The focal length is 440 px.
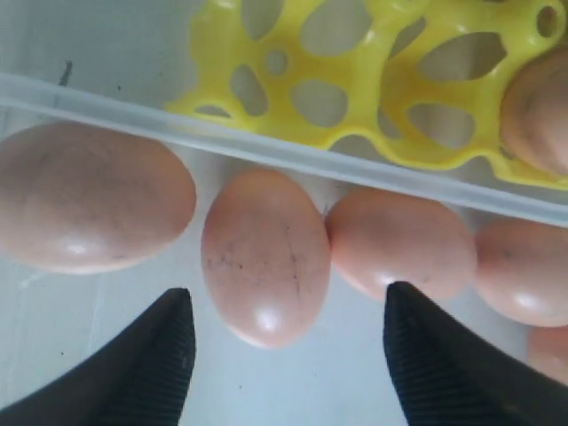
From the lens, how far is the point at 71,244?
0.113 meters

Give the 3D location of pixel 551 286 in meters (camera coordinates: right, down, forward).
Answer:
(0.099, 0.033, 0.162)

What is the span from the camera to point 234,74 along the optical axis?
5.40 inches

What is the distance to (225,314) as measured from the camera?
0.135m

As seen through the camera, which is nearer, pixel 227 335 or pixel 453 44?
pixel 453 44

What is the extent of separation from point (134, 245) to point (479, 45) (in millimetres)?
127

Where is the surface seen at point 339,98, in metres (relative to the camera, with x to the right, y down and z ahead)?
(0.020, -0.034, 0.155)

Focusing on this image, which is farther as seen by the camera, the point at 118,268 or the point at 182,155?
the point at 182,155

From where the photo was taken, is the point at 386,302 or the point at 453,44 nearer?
the point at 386,302

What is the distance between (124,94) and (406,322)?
11.5 centimetres

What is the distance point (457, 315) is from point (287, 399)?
0.091 m

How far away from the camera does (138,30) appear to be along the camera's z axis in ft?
0.484

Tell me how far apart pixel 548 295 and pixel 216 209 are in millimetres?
126

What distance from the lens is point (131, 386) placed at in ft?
0.250

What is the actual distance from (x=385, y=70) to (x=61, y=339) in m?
0.156

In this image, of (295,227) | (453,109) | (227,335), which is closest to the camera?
(295,227)

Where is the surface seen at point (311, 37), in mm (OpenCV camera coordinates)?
(9, -52, 145)

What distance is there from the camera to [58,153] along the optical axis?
0.115 meters

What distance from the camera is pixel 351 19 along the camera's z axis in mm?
134

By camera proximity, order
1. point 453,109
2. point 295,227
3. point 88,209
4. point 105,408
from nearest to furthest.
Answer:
point 105,408, point 88,209, point 295,227, point 453,109

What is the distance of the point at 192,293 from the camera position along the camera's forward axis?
0.562 feet

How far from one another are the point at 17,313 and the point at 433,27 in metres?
0.174

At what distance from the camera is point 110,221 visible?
0.115m
